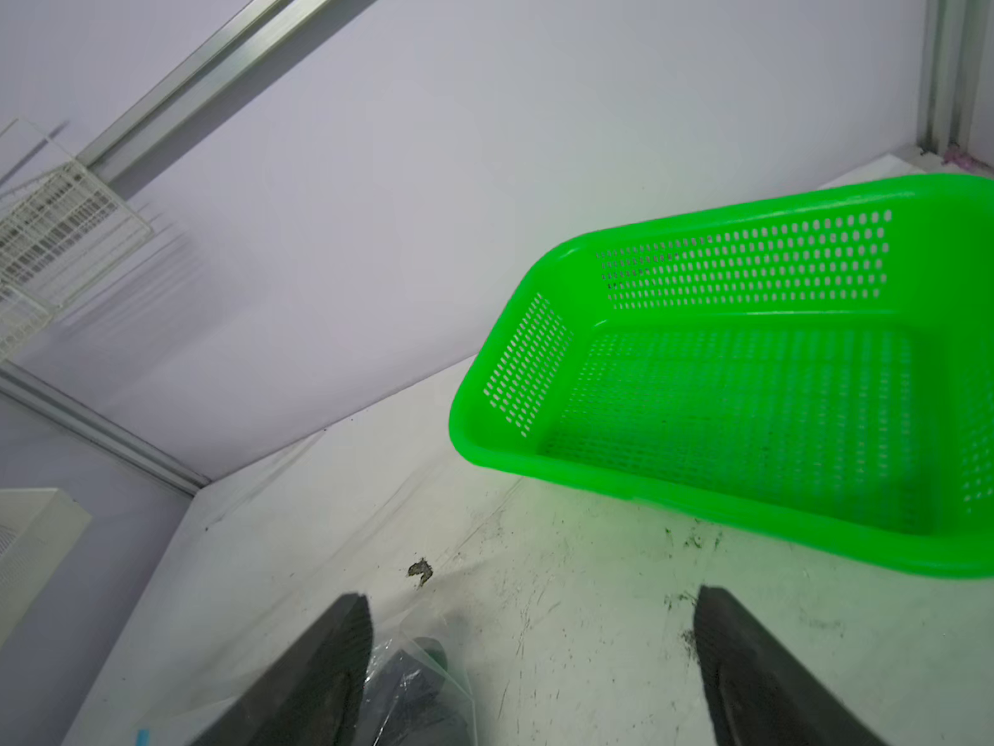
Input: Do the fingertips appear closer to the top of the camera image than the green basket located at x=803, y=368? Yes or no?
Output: no
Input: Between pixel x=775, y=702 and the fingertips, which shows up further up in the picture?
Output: the fingertips
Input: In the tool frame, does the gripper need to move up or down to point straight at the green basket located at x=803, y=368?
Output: down
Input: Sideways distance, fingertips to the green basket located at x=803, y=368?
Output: right: 0.232 meters
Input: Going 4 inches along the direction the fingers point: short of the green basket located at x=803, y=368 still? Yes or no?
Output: yes
